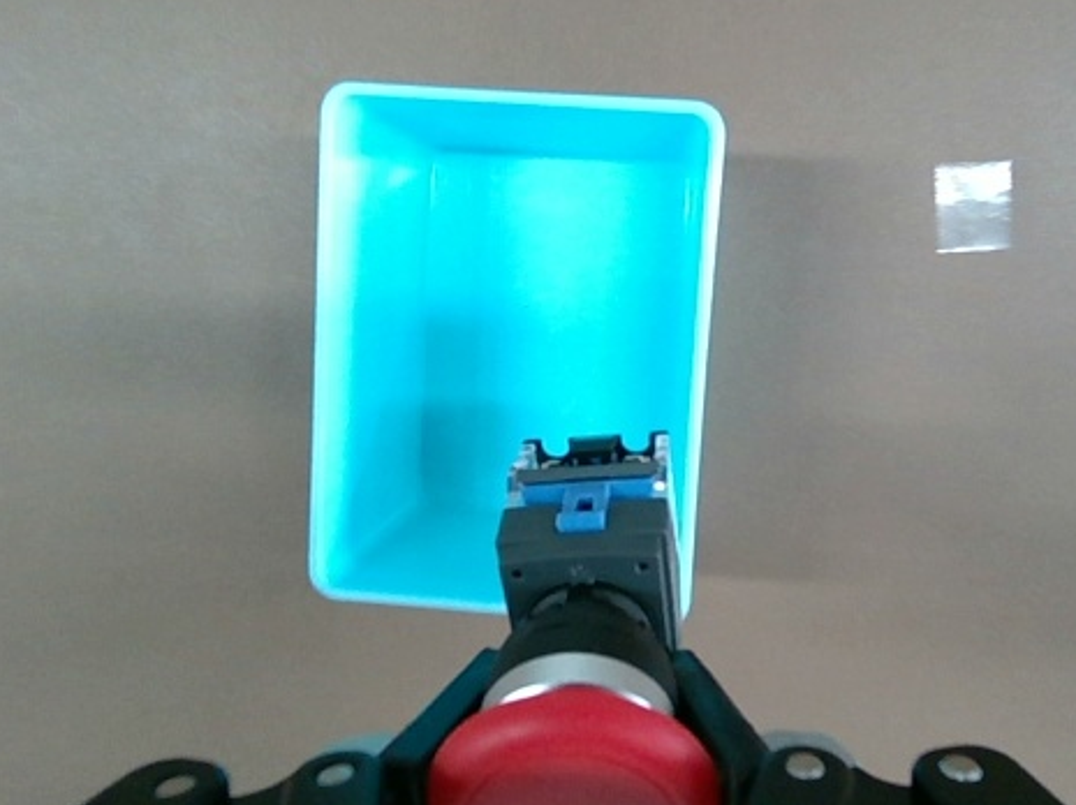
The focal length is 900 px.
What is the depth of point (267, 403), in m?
0.325
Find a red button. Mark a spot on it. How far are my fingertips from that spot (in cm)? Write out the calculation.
Where the fingertips would meet: at (589, 693), depth ≈ 16.4 cm
Red button: at (570, 794), depth ≈ 11.0 cm
Ahead = object depth − fingertip depth = 11.0 − 16.4 = -5.4 cm
Right of the fingertips ≈ 0.1 cm
Down from the fingertips ≈ -0.8 cm
Distance = √(ahead² + right² + down²) = √((-5.4)² + 0.1² + (-0.8)²) = 5.5 cm
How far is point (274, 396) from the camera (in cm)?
32.4
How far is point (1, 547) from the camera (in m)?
0.336
